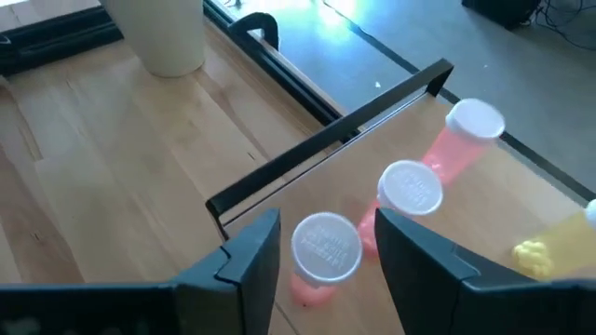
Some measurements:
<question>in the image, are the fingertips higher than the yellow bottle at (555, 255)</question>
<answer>Yes.</answer>
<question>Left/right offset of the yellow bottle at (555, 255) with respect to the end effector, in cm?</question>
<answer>Maybe 12.5 centimeters to the right.</answer>
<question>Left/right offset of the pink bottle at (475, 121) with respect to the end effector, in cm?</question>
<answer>Maybe 7.7 centimeters to the right.</answer>
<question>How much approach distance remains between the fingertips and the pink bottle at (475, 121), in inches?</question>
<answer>That'd be 2.2 inches.</answer>
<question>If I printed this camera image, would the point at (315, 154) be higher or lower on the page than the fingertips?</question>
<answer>The point at (315, 154) is higher in the camera image.</answer>
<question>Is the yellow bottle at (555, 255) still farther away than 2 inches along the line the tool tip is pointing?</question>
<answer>no</answer>
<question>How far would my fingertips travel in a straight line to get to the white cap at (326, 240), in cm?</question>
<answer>The fingertips are 1.0 centimeters from the white cap at (326, 240).</answer>
